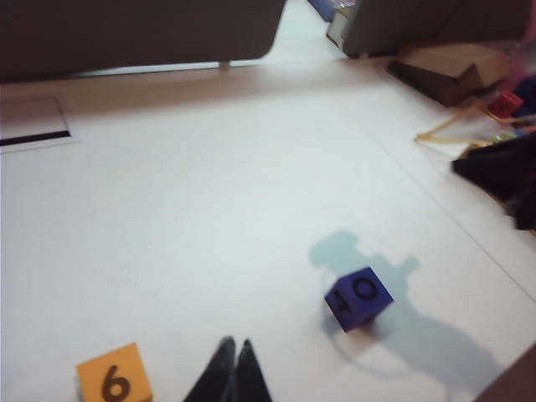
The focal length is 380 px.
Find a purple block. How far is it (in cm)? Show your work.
Position in the image: (359, 295)
Opposite edges: (333, 315), (380, 281)
Apparent size = √((380 − 333)² + (315 − 281)²) = 58 px
Physical size ≈ 7.1 cm
Depth = focal length × physical size ÷ apparent size = 380 × 7.1 ÷ 58 = 46.5 cm
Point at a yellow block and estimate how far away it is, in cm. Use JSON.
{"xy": [114, 378], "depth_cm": 32.1}
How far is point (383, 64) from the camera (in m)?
1.022
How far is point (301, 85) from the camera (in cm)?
83.6
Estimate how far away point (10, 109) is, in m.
0.561
